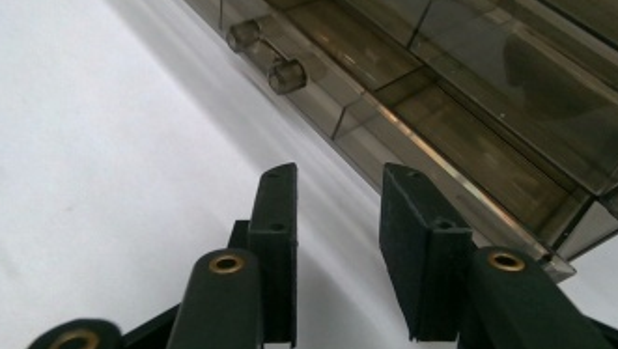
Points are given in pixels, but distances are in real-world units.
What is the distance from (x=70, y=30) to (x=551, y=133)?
17.6 cm

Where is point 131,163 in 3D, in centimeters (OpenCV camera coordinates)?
(-5.8, -0.4, 13.2)

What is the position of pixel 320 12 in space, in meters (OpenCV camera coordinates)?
(0.004, -0.063, 0.155)

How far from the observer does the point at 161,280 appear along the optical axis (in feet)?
0.369

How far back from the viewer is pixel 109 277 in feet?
0.361

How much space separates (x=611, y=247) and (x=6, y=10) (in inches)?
9.98

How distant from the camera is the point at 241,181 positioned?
0.448 ft

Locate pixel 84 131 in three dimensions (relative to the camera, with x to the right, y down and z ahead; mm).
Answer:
(-75, -14, 134)

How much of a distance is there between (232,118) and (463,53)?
83 mm

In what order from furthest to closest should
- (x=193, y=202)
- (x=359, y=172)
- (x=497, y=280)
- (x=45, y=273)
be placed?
(x=359, y=172) → (x=193, y=202) → (x=45, y=273) → (x=497, y=280)

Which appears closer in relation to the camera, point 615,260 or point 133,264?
point 133,264

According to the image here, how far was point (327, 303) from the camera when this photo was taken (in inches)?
4.69

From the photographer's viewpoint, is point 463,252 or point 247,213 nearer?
point 463,252

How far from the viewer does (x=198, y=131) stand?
0.145 meters

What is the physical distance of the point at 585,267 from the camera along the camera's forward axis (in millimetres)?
146

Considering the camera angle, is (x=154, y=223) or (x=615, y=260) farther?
(x=615, y=260)

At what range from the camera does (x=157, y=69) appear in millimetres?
158

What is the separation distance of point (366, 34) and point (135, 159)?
9.2 centimetres

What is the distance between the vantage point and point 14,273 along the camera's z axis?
105 millimetres

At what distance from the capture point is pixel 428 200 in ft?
0.263

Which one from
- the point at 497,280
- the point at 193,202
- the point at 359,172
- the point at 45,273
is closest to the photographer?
the point at 497,280

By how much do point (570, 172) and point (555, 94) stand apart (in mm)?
23

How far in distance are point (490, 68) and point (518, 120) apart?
0.017 m
